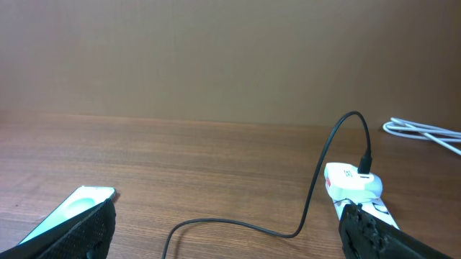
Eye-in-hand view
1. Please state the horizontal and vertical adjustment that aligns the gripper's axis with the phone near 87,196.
left 0.223m, down 0.178m
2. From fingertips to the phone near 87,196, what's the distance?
0.357m
